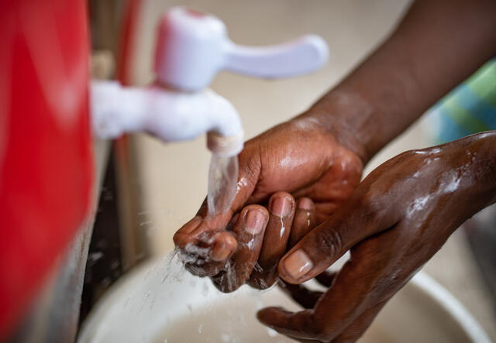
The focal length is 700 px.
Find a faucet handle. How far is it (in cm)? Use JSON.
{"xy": [217, 52], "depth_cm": 37.6}
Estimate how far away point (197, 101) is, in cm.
39.0
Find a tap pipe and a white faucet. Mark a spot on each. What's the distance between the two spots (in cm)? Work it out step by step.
Tap pipe: at (167, 114), depth: about 38.4 cm
White faucet: at (191, 81), depth: about 37.8 cm
Offset in the image plane: about 2.2 cm
Depth offset = 38.4 - 37.8 = 0.6 cm
Distance = sqrt(offset in the image plane^2 + depth offset^2) = sqrt(2.2^2 + 0.6^2) = 2.3 cm
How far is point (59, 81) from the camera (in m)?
0.339
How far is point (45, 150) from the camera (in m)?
0.338
